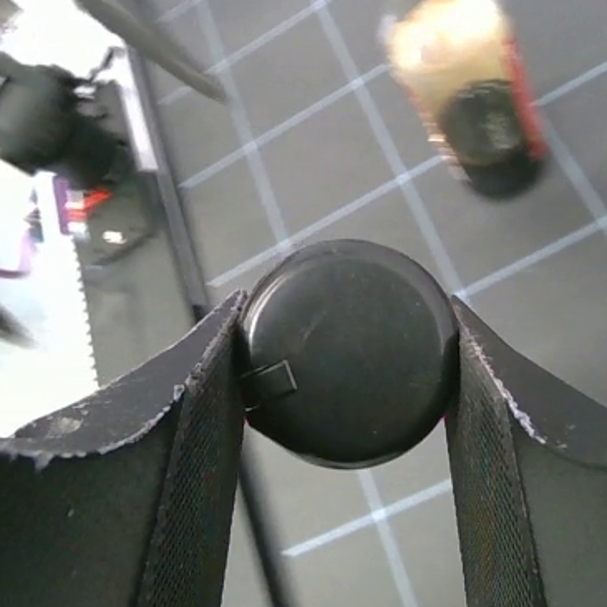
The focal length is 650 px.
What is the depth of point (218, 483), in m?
0.10
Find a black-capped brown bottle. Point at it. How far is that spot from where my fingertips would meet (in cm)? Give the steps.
Where the fingertips would meet: at (346, 310), depth ~ 14.9 cm
Black-capped brown bottle: at (446, 33), depth ~ 31.4 cm
Ahead = object depth - fingertip depth = 31.4 - 14.9 = 16.5 cm
Right of the fingertips ~ 4.5 cm
Down from the fingertips ~ -11.3 cm
Total distance = sqrt(ahead**2 + right**2 + down**2) = sqrt(16.5**2 + 4.5**2 + (-11.3)**2) = 20.5 cm
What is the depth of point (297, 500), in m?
0.44
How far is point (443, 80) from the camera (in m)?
0.33
